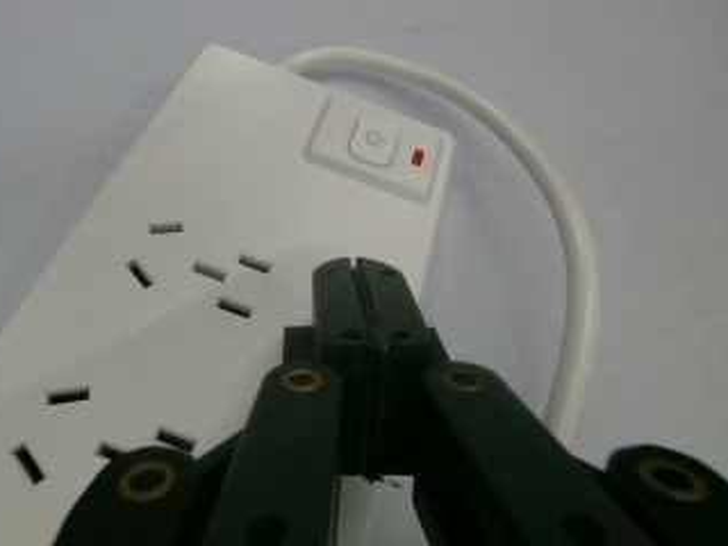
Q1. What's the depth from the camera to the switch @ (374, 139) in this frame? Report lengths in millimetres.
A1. 145 millimetres.

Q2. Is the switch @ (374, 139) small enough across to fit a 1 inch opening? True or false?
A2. True.

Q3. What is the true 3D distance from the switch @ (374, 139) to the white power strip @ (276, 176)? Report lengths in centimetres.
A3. 3.3 centimetres.

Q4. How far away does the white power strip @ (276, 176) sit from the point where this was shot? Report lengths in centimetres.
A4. 13.4 centimetres.

